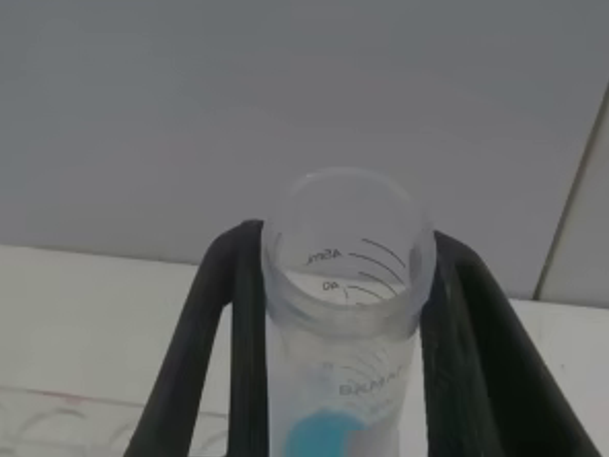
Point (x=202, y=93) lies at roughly 382 mm from the camera.
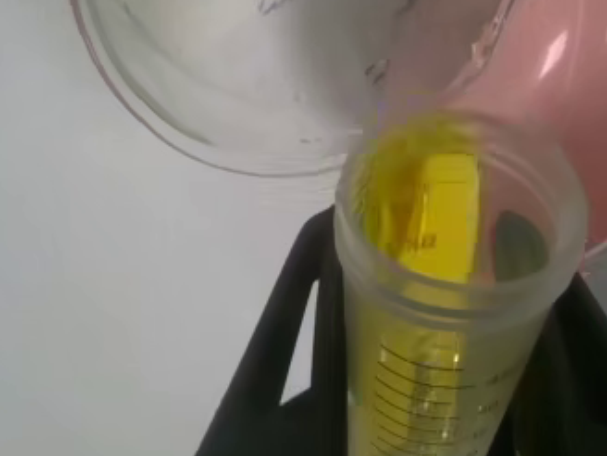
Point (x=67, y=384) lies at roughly 294 mm from the camera.
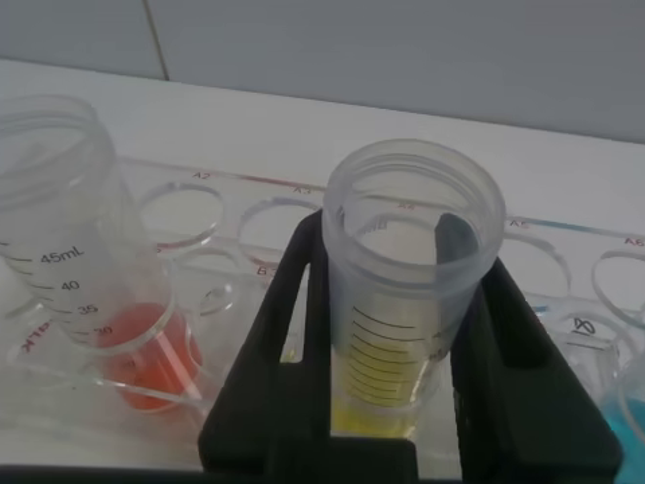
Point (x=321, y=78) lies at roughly 312 mm from the camera.
